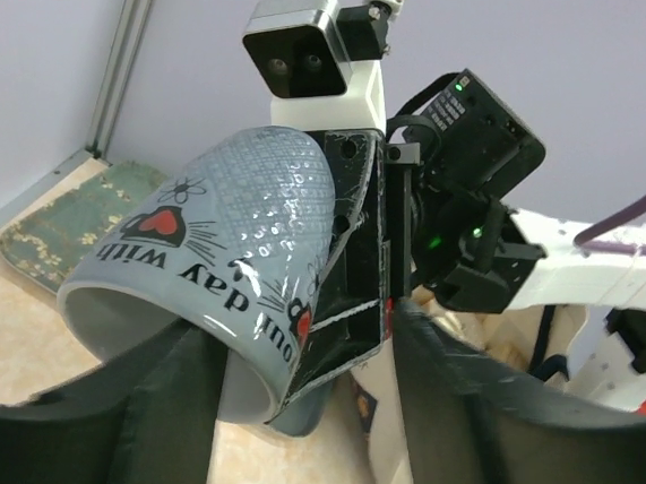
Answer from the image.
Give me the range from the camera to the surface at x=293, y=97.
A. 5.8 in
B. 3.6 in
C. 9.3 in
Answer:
C. 9.3 in
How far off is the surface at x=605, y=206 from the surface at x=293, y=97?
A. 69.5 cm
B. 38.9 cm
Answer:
A. 69.5 cm
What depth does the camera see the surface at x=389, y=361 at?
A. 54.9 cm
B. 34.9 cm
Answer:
A. 54.9 cm
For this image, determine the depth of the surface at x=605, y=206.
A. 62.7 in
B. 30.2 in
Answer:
B. 30.2 in
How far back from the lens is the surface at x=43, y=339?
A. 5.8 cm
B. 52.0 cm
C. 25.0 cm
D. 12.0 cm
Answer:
B. 52.0 cm
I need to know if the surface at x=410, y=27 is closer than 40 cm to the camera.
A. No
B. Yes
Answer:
A. No
